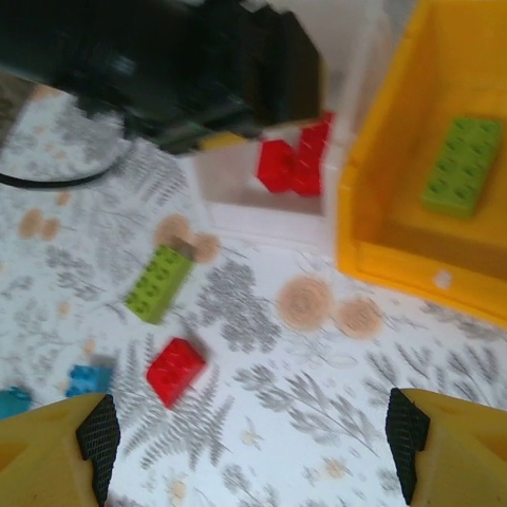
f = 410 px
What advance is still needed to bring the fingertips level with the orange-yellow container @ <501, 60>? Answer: 22.2 centimeters
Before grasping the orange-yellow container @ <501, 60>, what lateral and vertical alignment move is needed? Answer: 16.6 centimeters to the right / 7.3 centimeters up
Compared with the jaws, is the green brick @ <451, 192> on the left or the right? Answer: right
